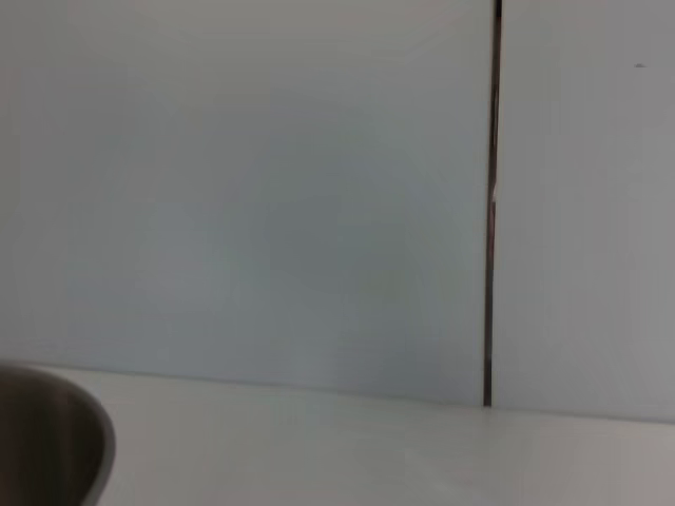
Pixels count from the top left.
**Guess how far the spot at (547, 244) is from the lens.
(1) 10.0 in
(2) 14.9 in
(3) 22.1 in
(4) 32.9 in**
2

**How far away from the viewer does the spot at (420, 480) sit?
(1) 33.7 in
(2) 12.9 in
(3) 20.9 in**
2

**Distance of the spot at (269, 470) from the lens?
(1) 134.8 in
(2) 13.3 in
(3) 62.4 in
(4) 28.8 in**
2

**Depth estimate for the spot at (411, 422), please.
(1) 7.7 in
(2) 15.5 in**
2

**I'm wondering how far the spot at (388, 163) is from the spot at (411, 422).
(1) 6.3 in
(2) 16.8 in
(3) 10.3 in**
1

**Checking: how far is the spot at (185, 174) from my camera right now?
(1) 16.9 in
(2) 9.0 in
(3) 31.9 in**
1

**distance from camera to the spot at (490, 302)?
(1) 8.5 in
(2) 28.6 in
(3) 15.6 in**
3

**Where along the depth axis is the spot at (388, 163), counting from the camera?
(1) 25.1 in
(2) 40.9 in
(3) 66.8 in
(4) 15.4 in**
4

